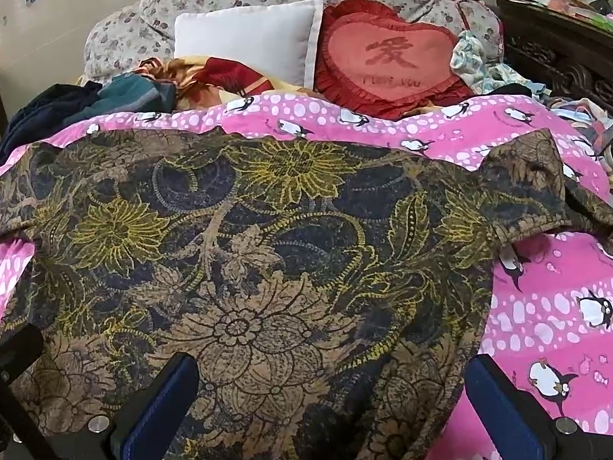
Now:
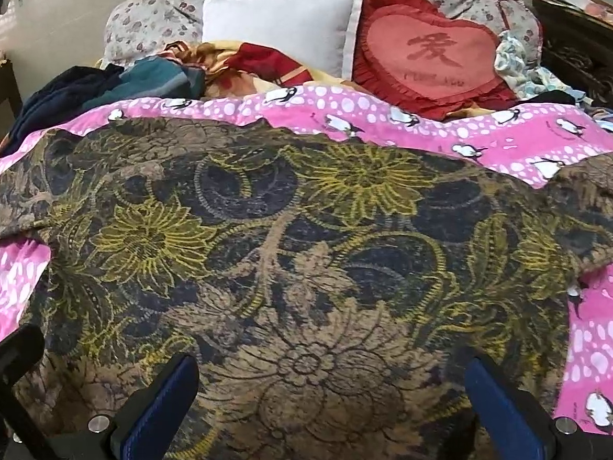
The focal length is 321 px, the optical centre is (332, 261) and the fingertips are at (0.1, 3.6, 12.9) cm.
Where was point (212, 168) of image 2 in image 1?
[166, 169]
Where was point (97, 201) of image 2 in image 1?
[74, 202]
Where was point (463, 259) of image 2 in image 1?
[383, 234]
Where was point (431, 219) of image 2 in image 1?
[352, 200]
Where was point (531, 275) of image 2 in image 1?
[454, 246]
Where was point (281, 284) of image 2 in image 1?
[219, 261]
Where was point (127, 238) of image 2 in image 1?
[98, 231]
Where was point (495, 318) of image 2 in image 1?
[410, 283]
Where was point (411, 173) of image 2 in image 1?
[336, 162]
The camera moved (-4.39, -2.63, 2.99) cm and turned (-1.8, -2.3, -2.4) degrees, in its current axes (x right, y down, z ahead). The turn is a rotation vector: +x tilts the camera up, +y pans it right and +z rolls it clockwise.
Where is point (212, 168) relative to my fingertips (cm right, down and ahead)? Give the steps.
In image 1: (166, 169)
Lens distortion: too large to triangulate
Depth by eye ≈ 23.2 cm
Right of the camera ≈ -9.4 cm
Down from the camera ≈ -7.3 cm
From the fingertips = (right, down, depth) - fingertips = (-9.4, -7.3, 23.2) - (0.1, 3.6, 12.9) = (-9.5, -10.9, 10.3) cm
If I closed now, would that point be between the fingertips? no
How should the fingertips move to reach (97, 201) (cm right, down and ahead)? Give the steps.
In image 1: (74, 202)
Lens distortion: too large to triangulate
Depth by eye ≈ 23.1 cm
Right of the camera ≈ -21.3 cm
Down from the camera ≈ -5.4 cm
From the fingertips = (right, down, depth) - fingertips = (-21.3, -5.4, 23.1) - (0.1, 3.6, 12.9) = (-21.4, -9.0, 10.2) cm
If I closed now, would that point be between the fingertips? no
